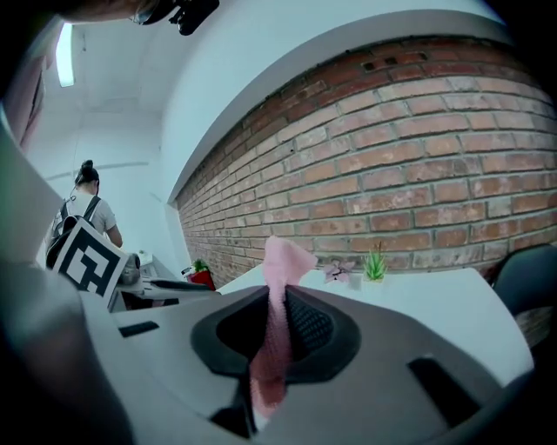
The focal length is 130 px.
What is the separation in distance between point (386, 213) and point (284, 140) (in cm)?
40.9

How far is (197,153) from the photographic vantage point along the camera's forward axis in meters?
0.679

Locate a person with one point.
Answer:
(84,203)

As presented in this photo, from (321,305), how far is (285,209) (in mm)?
433

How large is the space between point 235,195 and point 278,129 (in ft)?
1.294

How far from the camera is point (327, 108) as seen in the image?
32.0 centimetres

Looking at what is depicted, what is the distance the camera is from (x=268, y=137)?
47.6 centimetres

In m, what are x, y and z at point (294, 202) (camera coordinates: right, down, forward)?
(0.056, -0.058, 0.462)

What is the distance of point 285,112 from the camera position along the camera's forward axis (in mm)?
407

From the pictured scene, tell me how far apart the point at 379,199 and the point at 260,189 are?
1.429 feet

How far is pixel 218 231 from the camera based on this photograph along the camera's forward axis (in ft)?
2.885

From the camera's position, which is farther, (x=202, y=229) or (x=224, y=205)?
(x=202, y=229)

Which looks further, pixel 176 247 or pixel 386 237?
pixel 176 247

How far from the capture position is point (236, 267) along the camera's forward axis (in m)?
0.820

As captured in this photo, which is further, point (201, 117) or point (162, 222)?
point (162, 222)

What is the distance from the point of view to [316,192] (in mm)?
405

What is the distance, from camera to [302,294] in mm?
87

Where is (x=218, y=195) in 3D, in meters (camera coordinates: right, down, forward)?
(-0.393, -0.155, 0.797)
